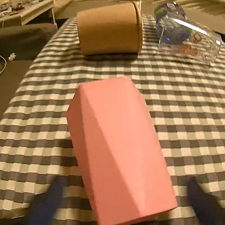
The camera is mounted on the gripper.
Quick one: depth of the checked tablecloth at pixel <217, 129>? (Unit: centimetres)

Roughly 17.8 centimetres from the viewpoint.

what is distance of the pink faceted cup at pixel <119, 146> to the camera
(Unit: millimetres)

The depth is 103 millimetres.

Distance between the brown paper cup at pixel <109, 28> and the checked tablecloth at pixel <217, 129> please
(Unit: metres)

About 0.186 metres apart.

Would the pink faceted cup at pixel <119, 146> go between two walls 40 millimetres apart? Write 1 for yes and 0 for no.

0

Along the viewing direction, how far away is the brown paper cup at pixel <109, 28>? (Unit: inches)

Approximately 8.2 inches.

